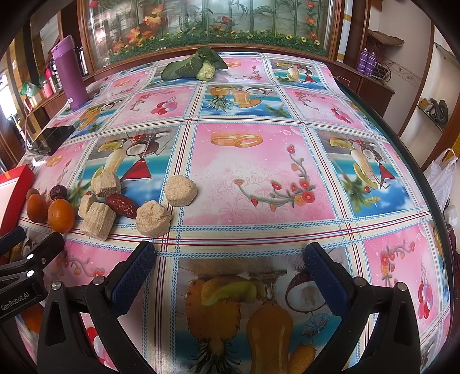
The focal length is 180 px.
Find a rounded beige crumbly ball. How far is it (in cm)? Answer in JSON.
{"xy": [181, 190], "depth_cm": 12.3}
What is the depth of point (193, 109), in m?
0.220
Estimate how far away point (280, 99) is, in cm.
24.6
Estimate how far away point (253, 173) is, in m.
0.151
